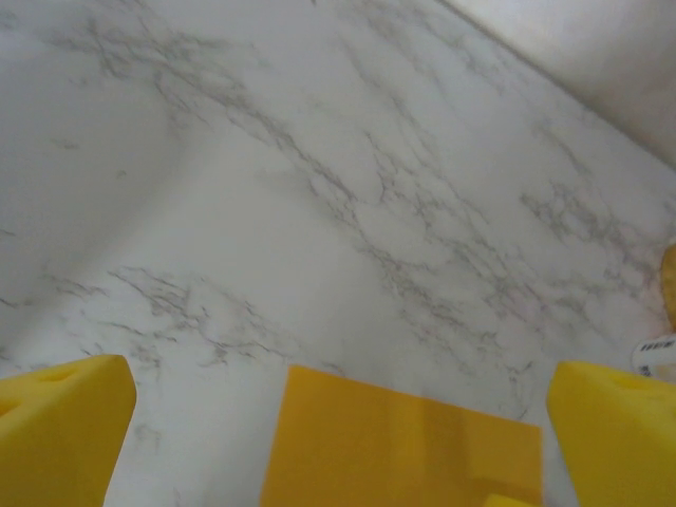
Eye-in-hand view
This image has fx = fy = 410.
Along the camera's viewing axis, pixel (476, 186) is 33 centimeters out.
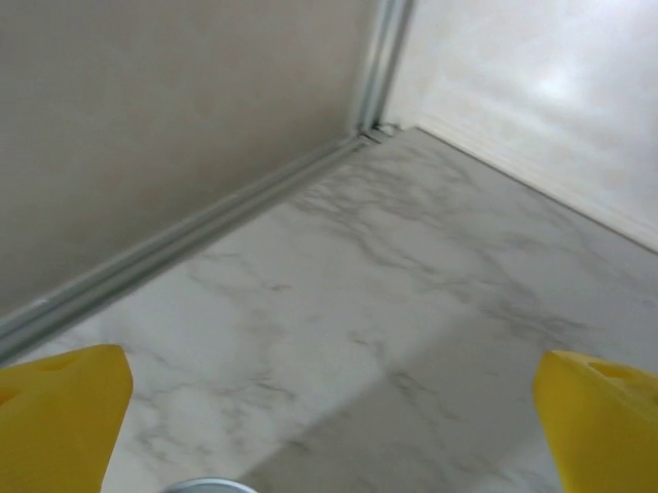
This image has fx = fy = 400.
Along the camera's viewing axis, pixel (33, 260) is 30 centimeters out.
